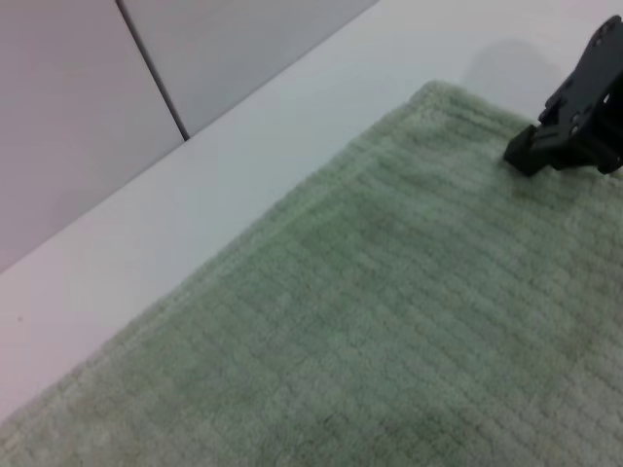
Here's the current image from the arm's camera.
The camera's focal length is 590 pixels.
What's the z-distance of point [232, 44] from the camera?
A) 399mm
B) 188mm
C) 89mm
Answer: A
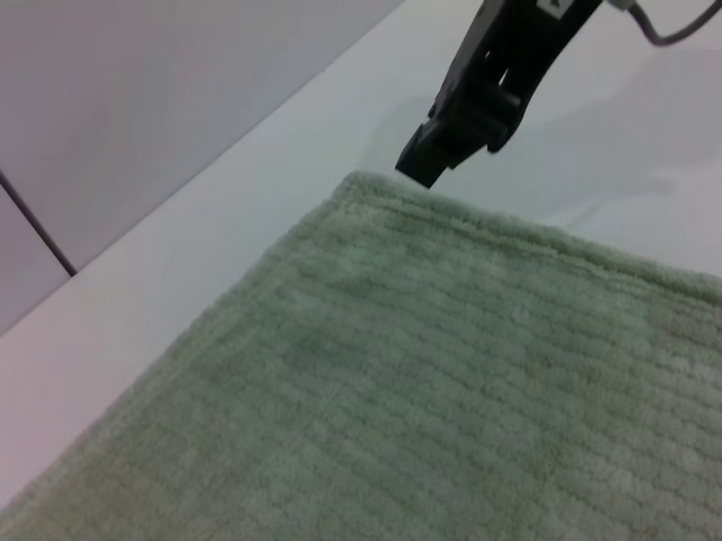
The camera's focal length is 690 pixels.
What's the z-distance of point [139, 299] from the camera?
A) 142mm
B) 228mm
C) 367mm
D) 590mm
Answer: C
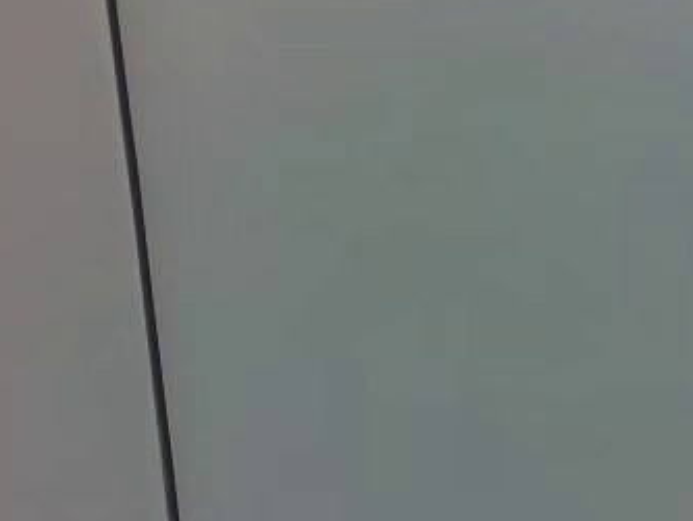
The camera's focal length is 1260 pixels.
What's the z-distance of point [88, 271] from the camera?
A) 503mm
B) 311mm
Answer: A
